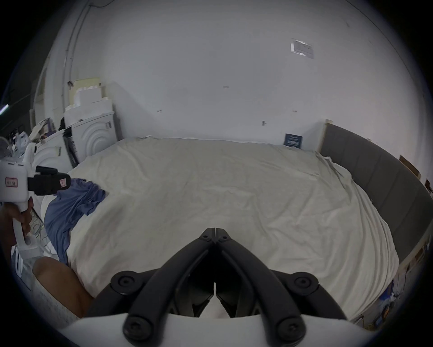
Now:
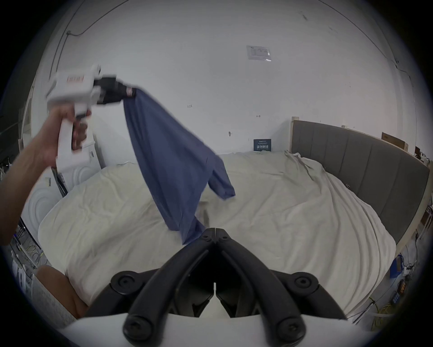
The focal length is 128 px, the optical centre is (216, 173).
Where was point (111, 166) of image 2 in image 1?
[130, 139]
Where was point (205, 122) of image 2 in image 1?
[240, 106]
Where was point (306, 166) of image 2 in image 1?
[337, 172]
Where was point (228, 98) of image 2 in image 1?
[267, 87]
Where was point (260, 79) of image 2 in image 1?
[301, 75]
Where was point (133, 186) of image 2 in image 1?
[159, 163]
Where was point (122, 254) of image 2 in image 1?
[152, 248]
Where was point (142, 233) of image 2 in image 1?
[178, 222]
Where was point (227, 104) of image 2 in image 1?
[266, 93]
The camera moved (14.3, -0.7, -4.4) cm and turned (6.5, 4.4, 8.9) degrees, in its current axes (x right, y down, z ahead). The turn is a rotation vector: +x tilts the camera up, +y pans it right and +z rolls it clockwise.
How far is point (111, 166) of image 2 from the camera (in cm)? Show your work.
In image 1: (130, 139)
Lens distortion: too large to triangulate
Depth by eye: about 105.2 cm
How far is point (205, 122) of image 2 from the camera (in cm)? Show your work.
In image 1: (240, 106)
Lens distortion: too large to triangulate
Depth by eye: about 108.2 cm
